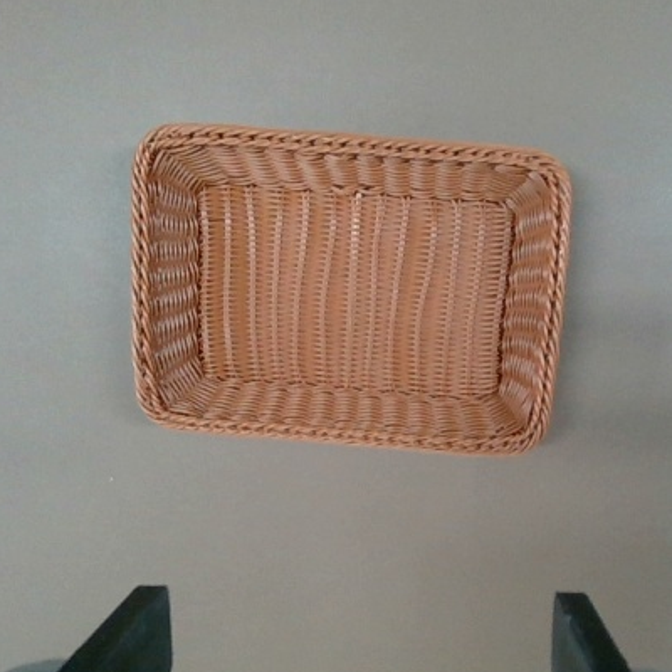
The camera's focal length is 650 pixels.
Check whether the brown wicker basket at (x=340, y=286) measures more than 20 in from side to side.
No.

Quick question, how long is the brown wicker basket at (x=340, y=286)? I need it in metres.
0.345 m, roughly.

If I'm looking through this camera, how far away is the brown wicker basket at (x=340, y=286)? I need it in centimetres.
57.8 cm, roughly.

